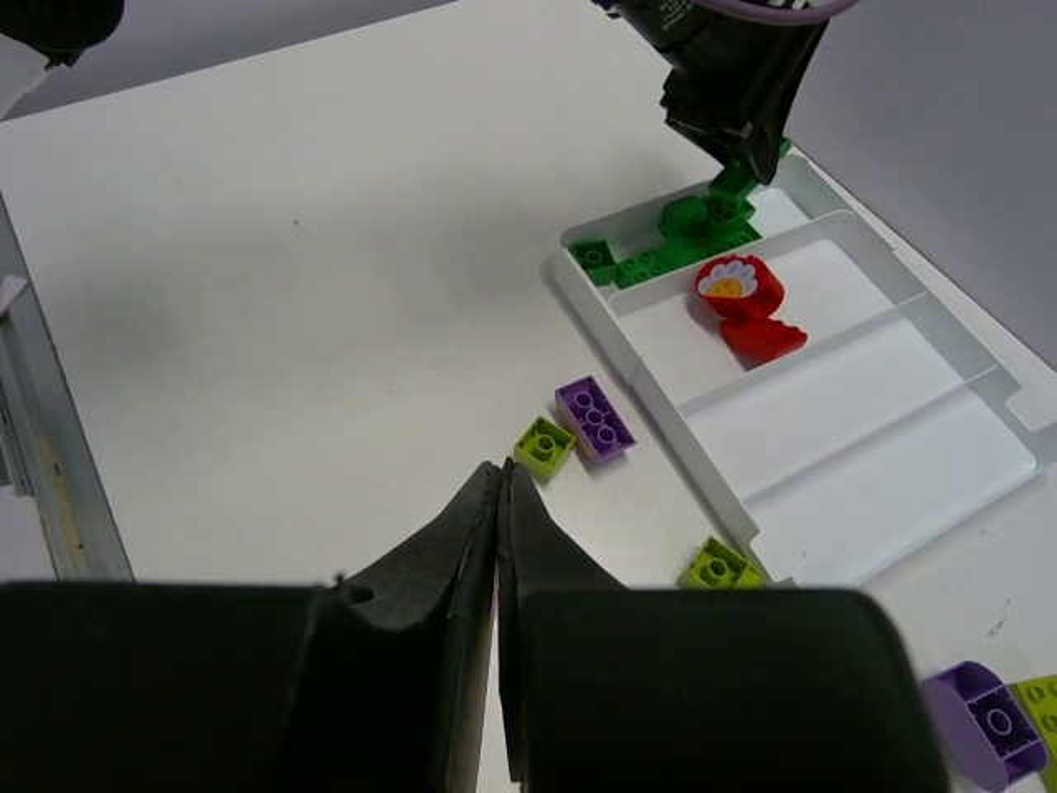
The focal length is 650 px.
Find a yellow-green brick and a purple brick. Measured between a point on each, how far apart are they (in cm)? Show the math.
Yellow-green brick: pixel (544, 443), depth ≈ 46.4 cm
Purple brick: pixel (593, 417), depth ≈ 47.4 cm
Offset across the image ≈ 4.1 cm
Depth offset = 47.4 − 46.4 = 1.0 cm
Distance = √(offset across the image² + depth offset²) = √(4.1² + 1.0²) = 4.2 cm
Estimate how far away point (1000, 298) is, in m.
0.563
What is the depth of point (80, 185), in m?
0.574
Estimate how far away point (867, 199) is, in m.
0.631
